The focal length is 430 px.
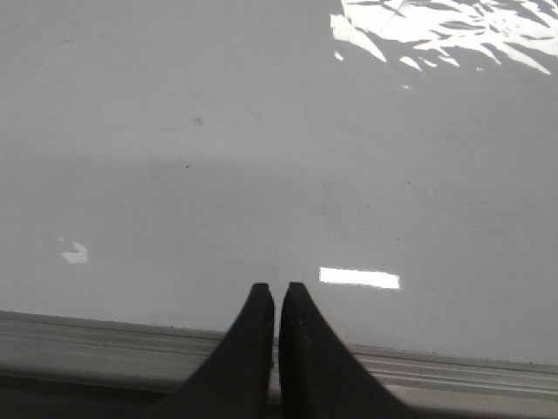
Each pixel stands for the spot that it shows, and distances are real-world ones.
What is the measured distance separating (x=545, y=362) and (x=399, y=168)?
8.4cm

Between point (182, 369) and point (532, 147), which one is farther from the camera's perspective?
point (532, 147)

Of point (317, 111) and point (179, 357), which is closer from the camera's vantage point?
point (179, 357)

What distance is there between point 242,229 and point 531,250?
10.6 cm

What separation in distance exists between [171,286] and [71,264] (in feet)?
0.123

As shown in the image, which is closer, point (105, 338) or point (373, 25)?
point (105, 338)

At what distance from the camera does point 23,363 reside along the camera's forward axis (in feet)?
0.454

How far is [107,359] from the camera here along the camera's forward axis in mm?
142

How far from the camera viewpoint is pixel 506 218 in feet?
0.527

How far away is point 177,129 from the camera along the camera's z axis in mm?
168

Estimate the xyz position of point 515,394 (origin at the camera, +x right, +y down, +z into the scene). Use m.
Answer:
(0.078, 0.067, 0.142)

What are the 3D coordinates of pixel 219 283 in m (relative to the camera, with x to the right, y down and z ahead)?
(-0.022, 0.034, 0.158)

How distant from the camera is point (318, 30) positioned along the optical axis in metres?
0.172

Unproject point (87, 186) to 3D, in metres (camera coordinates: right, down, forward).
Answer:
(-0.073, -0.002, 0.165)

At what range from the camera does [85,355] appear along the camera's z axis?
0.142m

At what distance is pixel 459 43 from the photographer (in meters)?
0.170

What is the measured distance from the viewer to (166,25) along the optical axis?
6.83 inches

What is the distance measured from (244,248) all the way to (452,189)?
0.266 feet

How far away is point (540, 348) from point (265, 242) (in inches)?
4.11

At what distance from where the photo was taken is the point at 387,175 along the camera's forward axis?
0.536ft

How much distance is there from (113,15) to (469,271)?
0.169m
